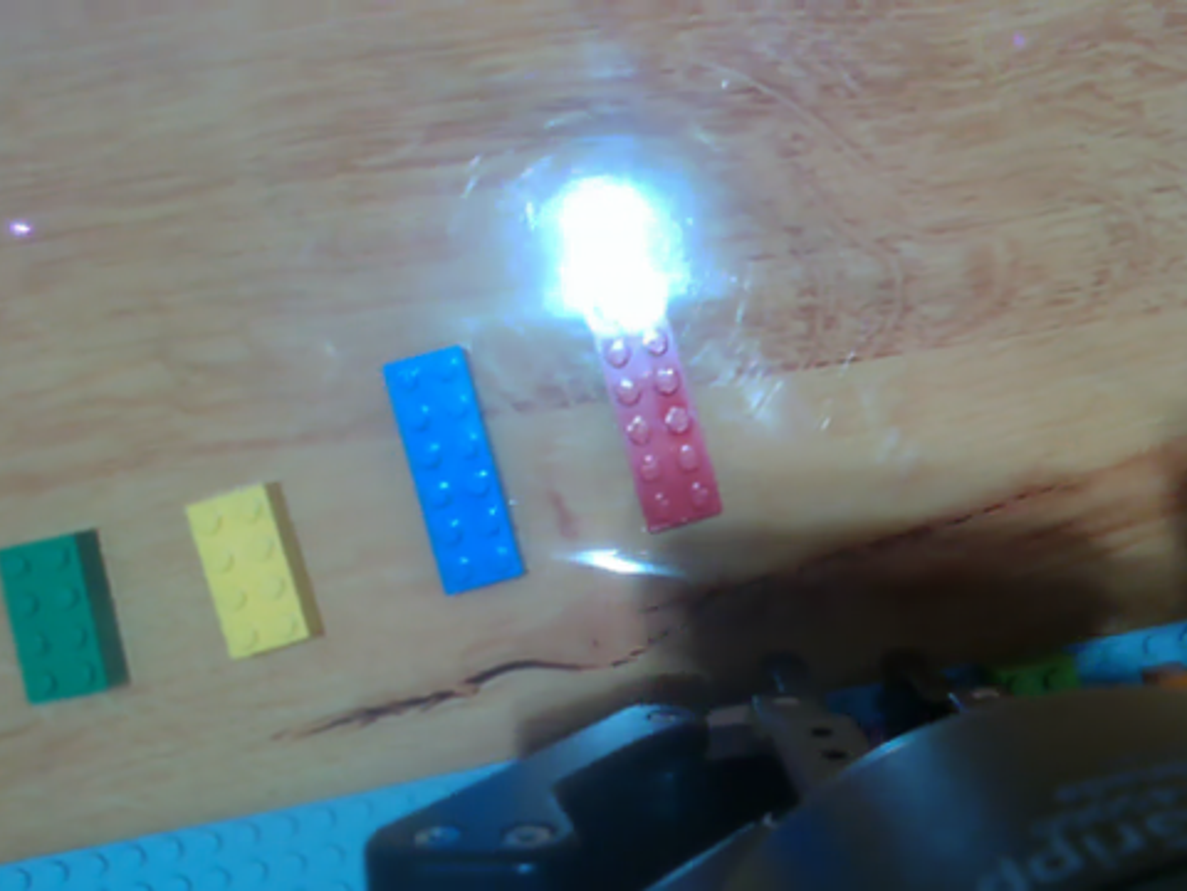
1. How much length does the blue brick at x=441, y=431 have in mm?
48 mm
